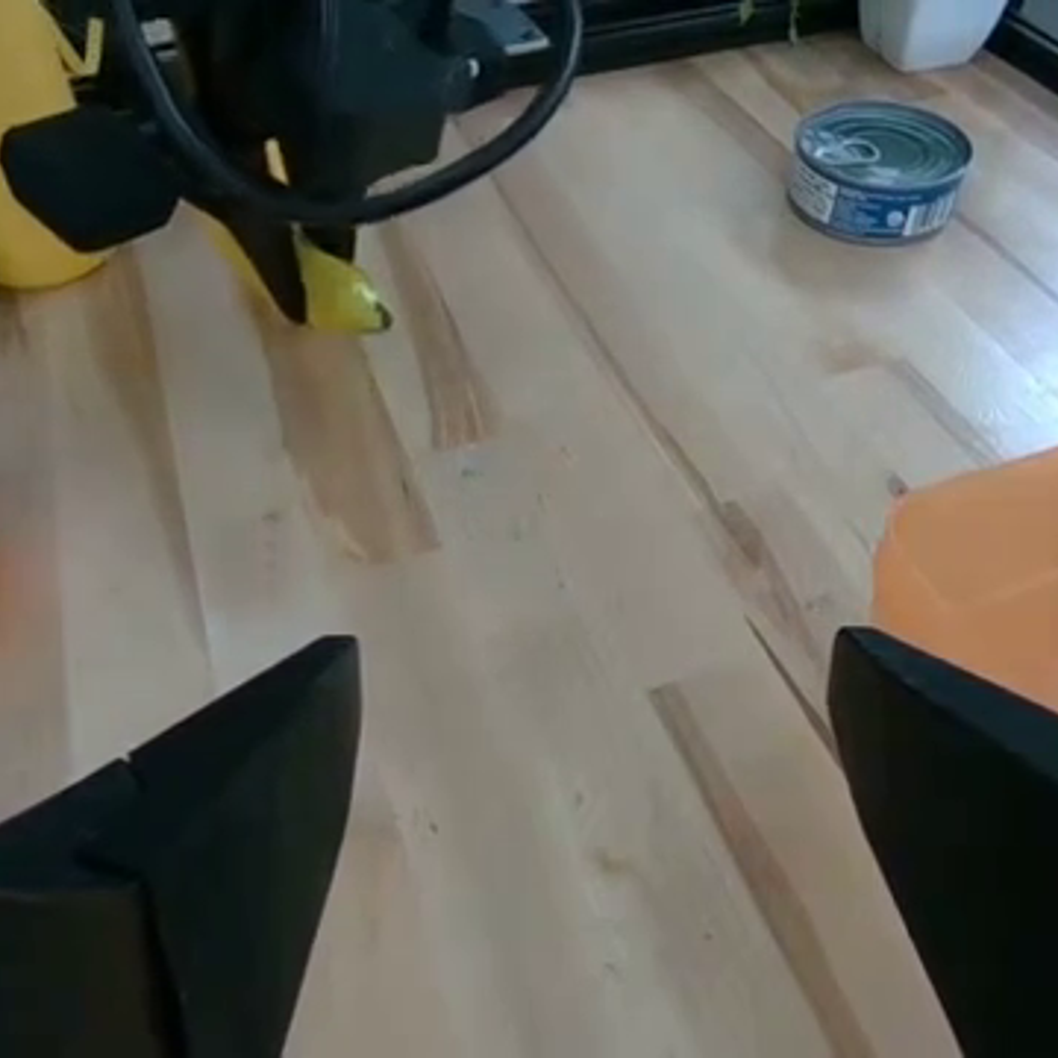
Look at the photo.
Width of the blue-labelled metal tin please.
7.7 cm
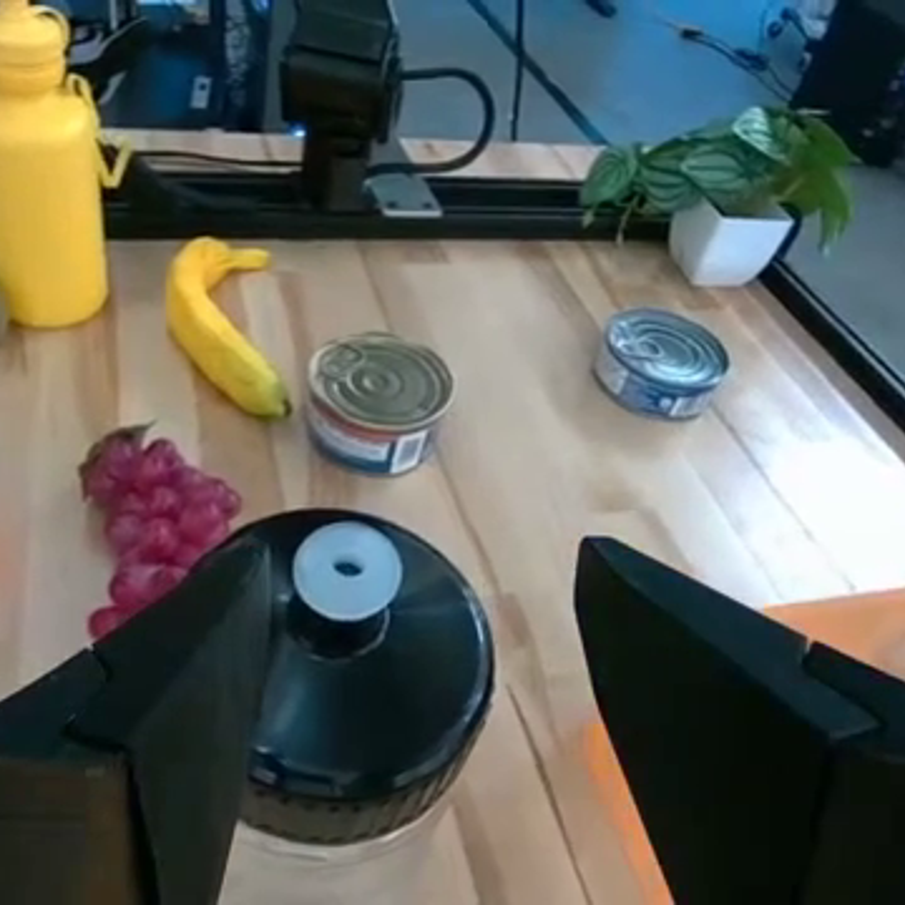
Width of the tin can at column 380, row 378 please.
7.6 cm
